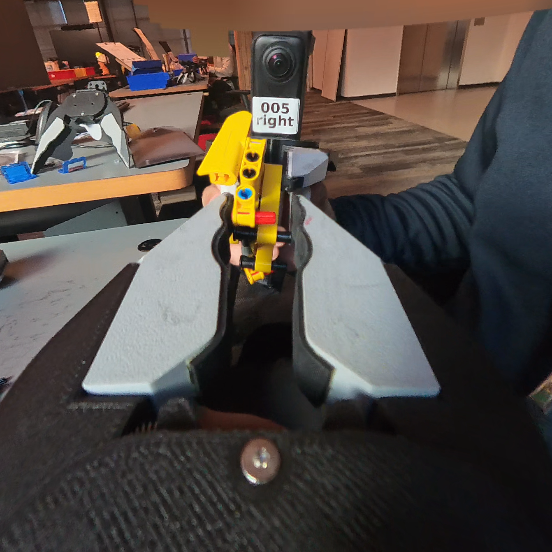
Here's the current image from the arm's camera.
Q: What is the depth value of pixel (255,229)? Use a full sentence.
A: In this image, the depth of pixel (255,229) is roughly 14.9 cm.
Q: Based on this photo, what's the distance between pixel (255,229) and pixel (547,374)? Use a full sentence.
A: From pixel (255,229) to pixel (547,374) it is 16.2 cm.
Q: How much larger is the depth of pixel (55,86) than that of pixel (265,332)? Use a full sentence.
A: Along the optical axis, pixel (55,86) is offset behind pixel (265,332) by 345.4 cm.
Q: distance camera pixel (467,211)
Use a full sentence.
A: Along the camera's viewing axis, pixel (467,211) is 34.6 cm out.
